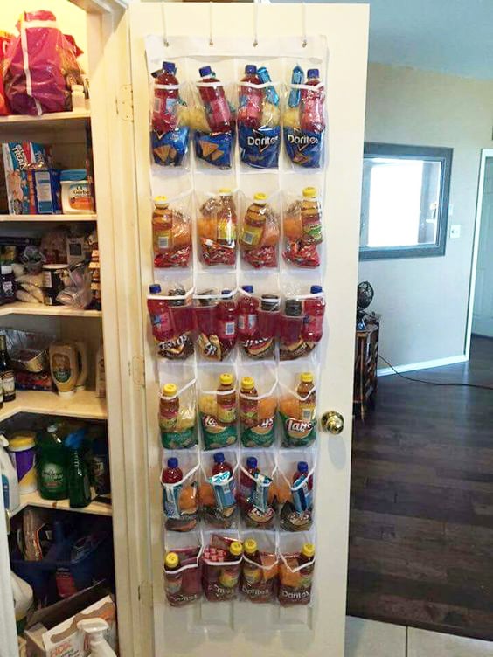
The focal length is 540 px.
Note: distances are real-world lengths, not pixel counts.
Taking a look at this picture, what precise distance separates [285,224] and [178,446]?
66 cm

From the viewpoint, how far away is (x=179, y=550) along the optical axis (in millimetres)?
1575

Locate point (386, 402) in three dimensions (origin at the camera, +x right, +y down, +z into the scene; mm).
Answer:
(1073, 565, 4109)

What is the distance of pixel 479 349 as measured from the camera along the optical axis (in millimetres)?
5547

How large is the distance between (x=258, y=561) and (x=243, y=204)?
1.01 m

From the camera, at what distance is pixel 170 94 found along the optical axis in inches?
51.2

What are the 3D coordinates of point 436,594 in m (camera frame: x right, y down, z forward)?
(0.76, 1.06, 2.14)

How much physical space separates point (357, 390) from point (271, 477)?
7.82 feet

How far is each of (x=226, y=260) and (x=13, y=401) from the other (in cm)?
94

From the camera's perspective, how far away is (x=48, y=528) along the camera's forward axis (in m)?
1.95

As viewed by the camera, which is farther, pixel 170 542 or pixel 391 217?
pixel 391 217

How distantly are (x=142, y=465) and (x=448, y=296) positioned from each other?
3.98m

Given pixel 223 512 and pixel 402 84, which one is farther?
pixel 402 84

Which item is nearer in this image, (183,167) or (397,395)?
(183,167)

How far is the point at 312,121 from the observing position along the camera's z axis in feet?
4.27

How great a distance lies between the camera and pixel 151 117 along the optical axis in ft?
4.37

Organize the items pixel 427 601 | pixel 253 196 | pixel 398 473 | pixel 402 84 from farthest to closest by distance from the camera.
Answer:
pixel 402 84 → pixel 398 473 → pixel 427 601 → pixel 253 196

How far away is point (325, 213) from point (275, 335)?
0.35 metres

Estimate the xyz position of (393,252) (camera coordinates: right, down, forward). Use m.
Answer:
(1.23, -0.64, 4.48)

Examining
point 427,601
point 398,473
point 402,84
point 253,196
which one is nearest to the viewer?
point 253,196

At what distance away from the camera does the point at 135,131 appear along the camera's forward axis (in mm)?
1394

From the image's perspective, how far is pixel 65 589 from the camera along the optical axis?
6.10ft

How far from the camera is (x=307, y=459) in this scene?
1.52 meters
